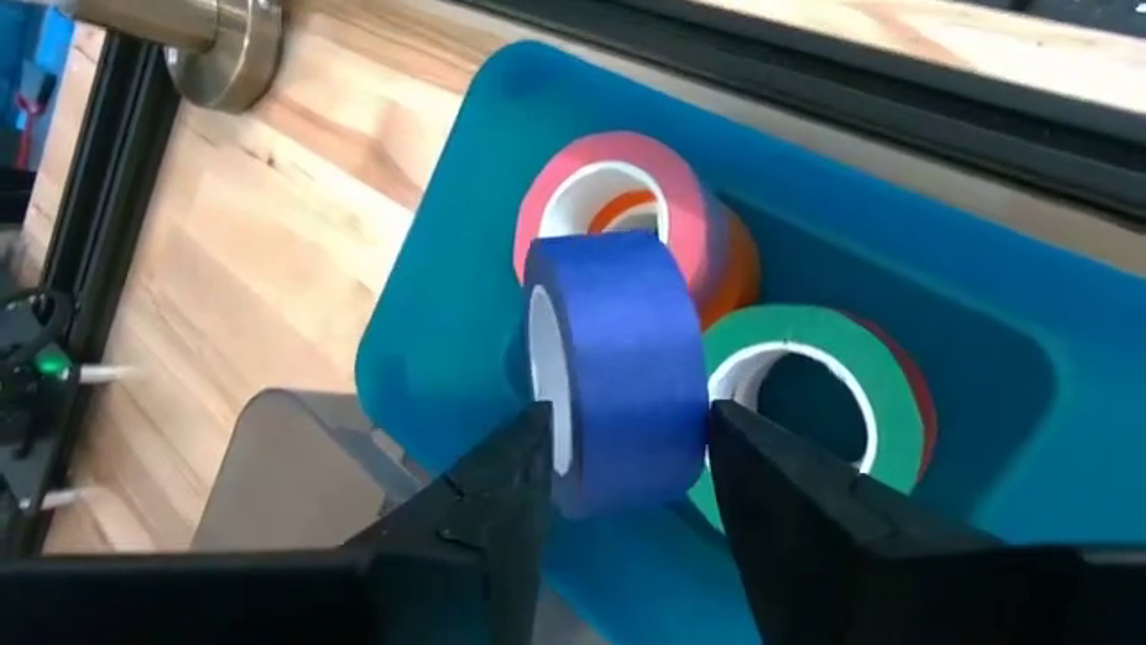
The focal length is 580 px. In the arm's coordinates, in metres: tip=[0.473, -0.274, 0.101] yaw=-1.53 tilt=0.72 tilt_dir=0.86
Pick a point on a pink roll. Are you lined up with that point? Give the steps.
Pink roll: at (607, 189)
Spot straight below the gripper: (639, 420)
Error right in the image ≈ -0.033 m
Error up in the image ≈ 0.064 m
Image right, in the arm's axes = (cos(yaw), sin(yaw)) = (cos(-1.53), sin(-1.53)) = (0.041, -0.999)
Image up, in the arm's axes = (-sin(yaw), cos(yaw)) = (0.999, 0.041)
Move = error right × image right + error up × image up = -0.033 × (0.041, -0.999) + 0.064 × (0.999, 0.041) = (0.063, 0.036) m
Goal = tip + move = (0.473, -0.274) + (0.063, 0.036) = (0.536, -0.238) m
Distance to move = √(0.063² + 0.036²) = 0.073 m
Lined up (within 0.02 m)? 0.073 ≥ 0.02, so no
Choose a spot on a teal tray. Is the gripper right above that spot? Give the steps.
Teal tray: at (1005, 466)
Spot straight below the gripper: (639, 420)
Error right in the image ≈ 0.062 m
Error up in the image ≈ -0.016 m
Image right, in the arm's axes = (cos(yaw), sin(yaw)) = (cos(-1.53), sin(-1.53)) = (0.041, -0.999)
Image up, in the arm's axes = (-sin(yaw), cos(yaw)) = (0.999, 0.041)
Move = error right × image right + error up × image up = 0.062 × (0.041, -0.999) + (-0.016) × (0.999, 0.041) = (-0.013, -0.063) m
Goal = tip + move = (0.473, -0.274) + (-0.013, -0.063) = (0.460, -0.337) m
Distance to move = √((-0.013)² + (-0.063)²) = 0.064 m
Lined up (within 0.02 m)? 0.064 ≥ 0.02, so no
